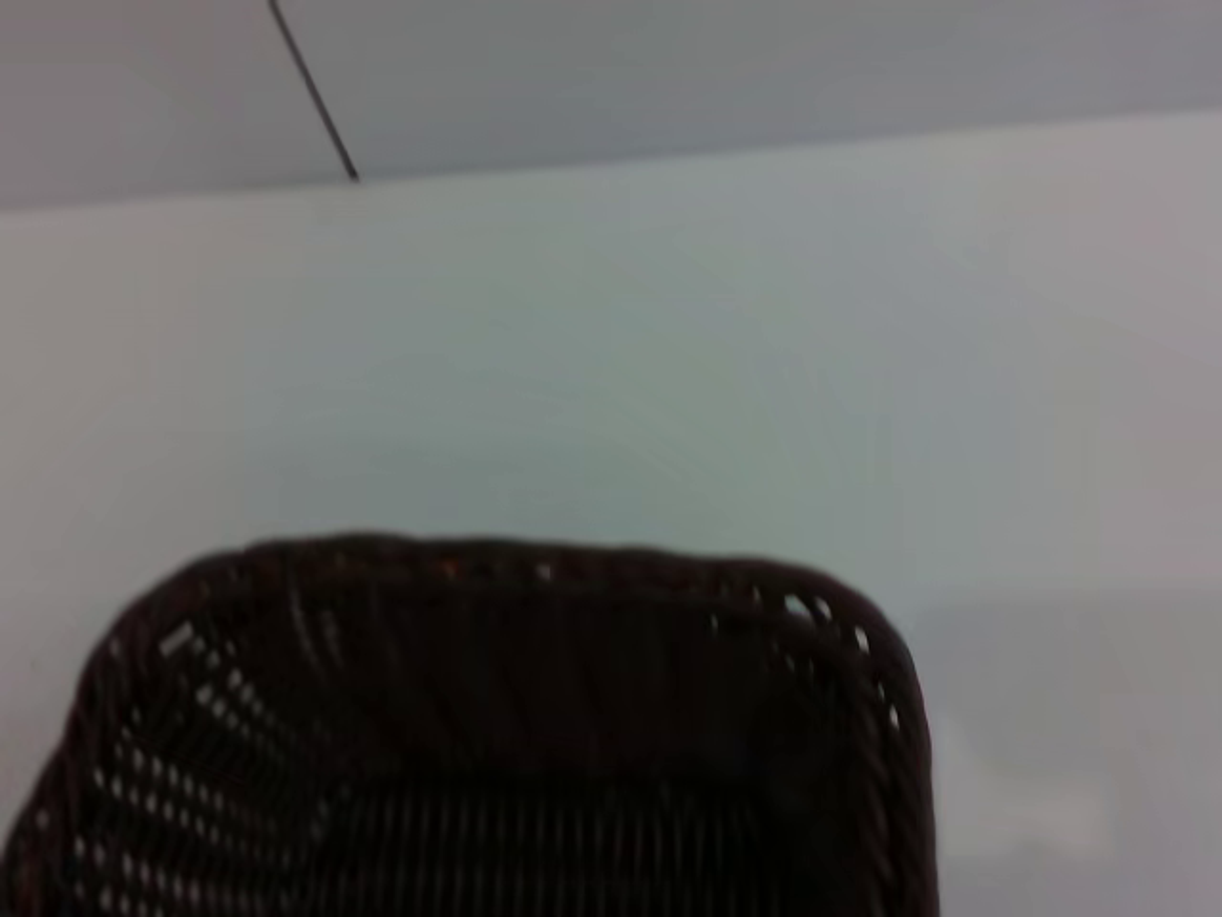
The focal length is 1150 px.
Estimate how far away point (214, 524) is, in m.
0.417
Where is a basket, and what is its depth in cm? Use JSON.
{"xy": [354, 726], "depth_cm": 36.0}
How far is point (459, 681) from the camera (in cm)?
33.9
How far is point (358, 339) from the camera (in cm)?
45.5
